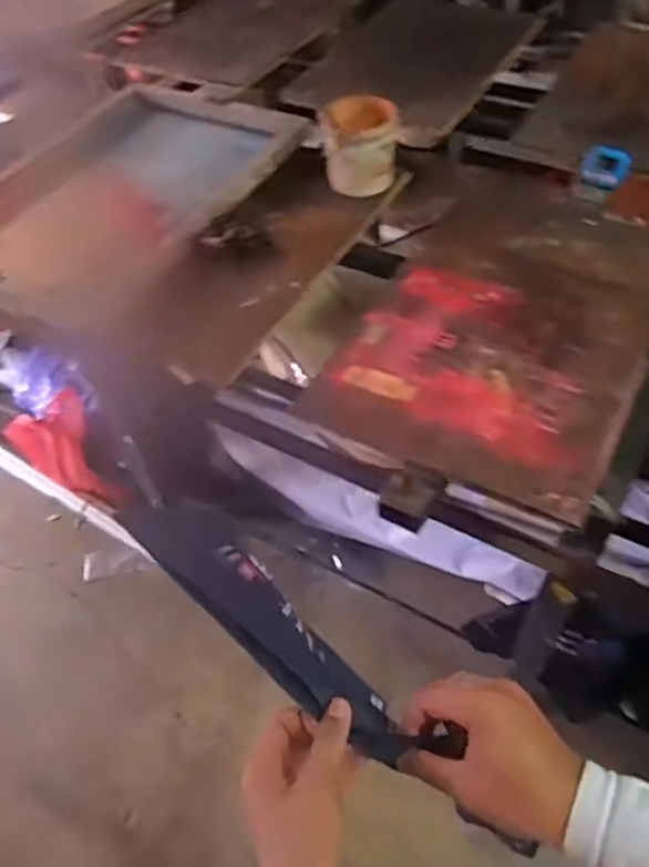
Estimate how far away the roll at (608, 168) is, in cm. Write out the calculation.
Opposite edges: (578, 168), (631, 168)
Real size ≈ 9.2 cm
Size in the image = 631 - 578 = 53 px
Focal length ≈ 670 px
Depth = focal length × real size / size in the image = 670 × 9.2 / 53 = 116.3 cm
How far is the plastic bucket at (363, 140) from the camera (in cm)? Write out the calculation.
Opposite edges: (358, 94), (358, 198)
Real size ≈ 18.4 cm
Size in the image = 198 - 94 = 104 px
Depth = focal length × real size / size in the image = 670 × 18.4 / 104 = 118.5 cm
